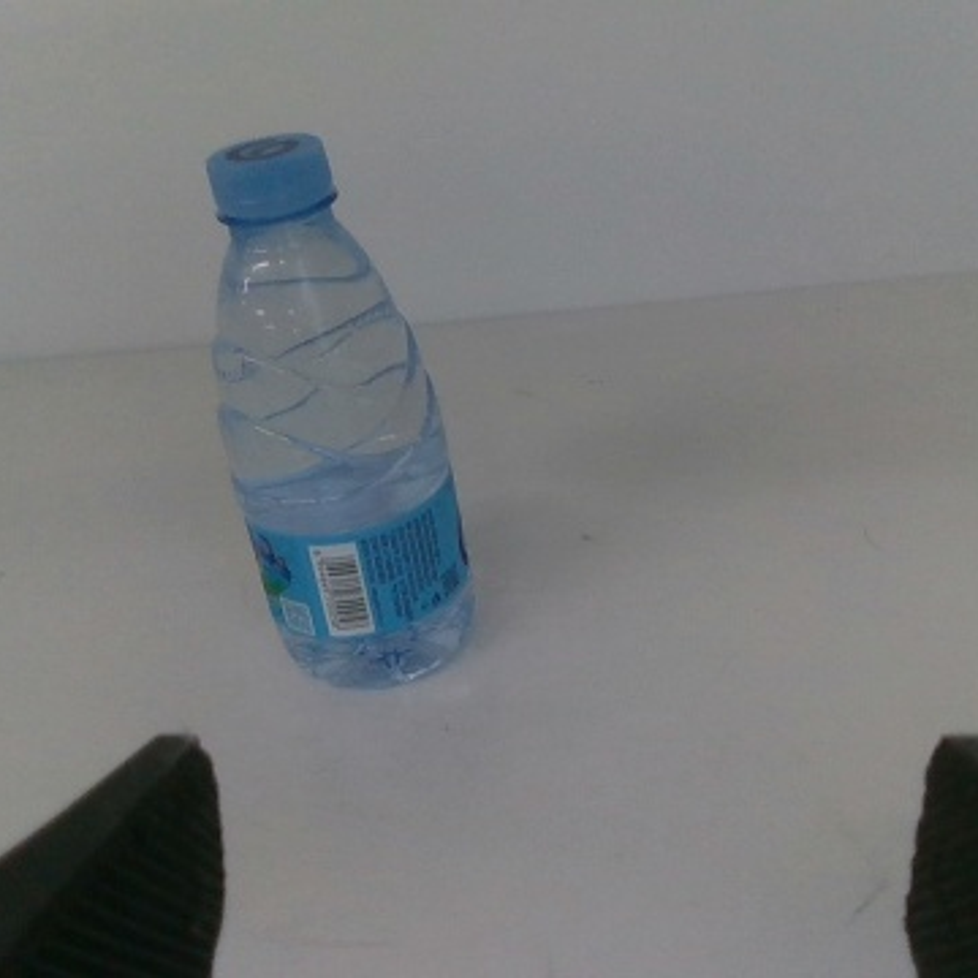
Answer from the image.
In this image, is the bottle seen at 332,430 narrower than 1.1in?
no
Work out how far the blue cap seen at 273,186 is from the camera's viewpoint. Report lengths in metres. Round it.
roughly 0.32m
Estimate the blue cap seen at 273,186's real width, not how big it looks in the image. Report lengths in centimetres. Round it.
roughly 3cm
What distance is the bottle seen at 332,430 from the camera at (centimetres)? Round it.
roughly 34cm
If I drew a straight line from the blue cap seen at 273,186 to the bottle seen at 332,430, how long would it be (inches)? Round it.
roughly 3in
